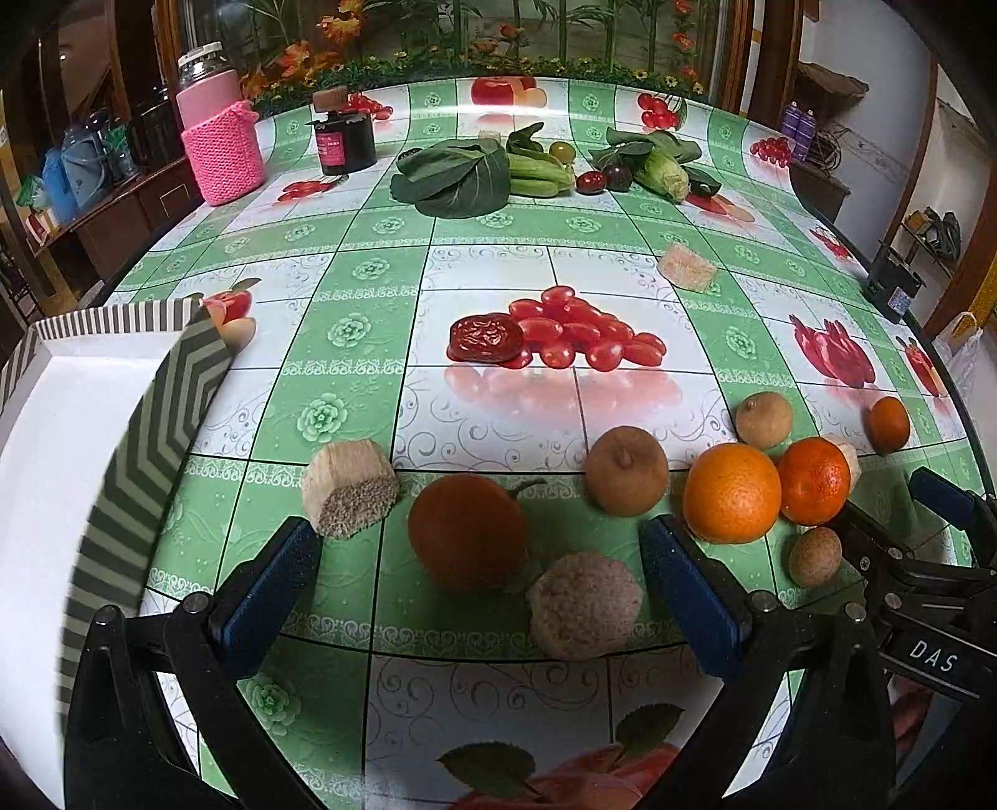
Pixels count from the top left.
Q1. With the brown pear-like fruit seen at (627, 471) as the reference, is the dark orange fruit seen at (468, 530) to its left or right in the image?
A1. left

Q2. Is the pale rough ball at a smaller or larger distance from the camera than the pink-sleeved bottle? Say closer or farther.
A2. closer

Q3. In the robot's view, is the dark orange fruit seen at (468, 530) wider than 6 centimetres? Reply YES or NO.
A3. NO

